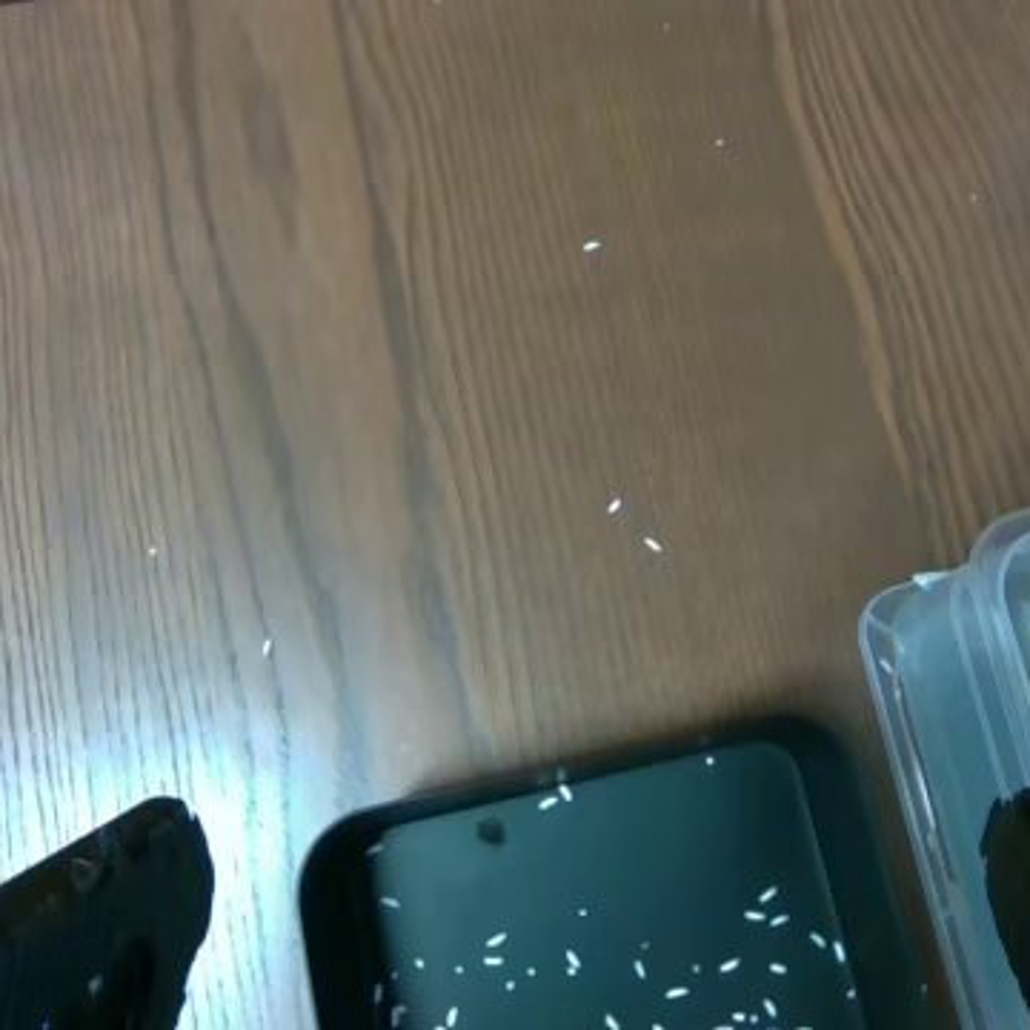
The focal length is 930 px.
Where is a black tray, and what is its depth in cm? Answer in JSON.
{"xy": [599, 868], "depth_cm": 33.1}
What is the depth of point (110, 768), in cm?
32.7
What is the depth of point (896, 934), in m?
0.332
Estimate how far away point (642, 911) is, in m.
0.329
